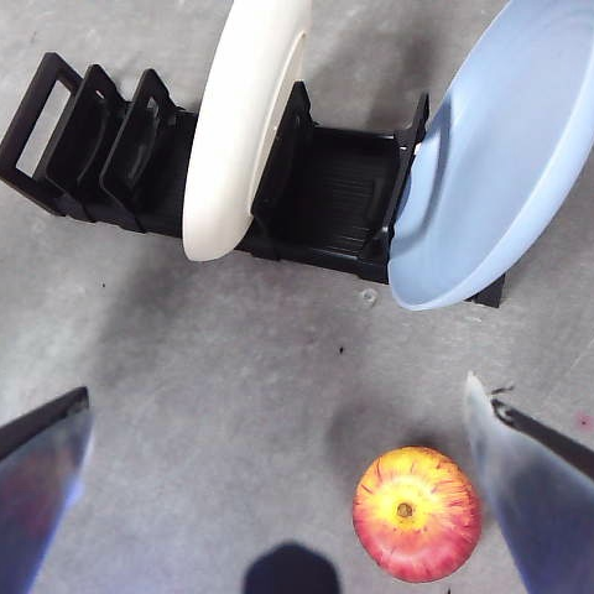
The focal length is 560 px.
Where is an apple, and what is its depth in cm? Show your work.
Location: (417, 519)
Edge pixels: (369, 552), (464, 476)
Span in the image = sqrt((464 - 369)^2 + (552 - 476)^2) = 122 px
True span ≈ 6.6 cm
Distance = focal length * true span / span in the image = 560 * 6.6 / 122 = 30.3 cm
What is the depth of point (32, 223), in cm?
52.2
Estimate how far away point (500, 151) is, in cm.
32.7
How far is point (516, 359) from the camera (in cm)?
36.7
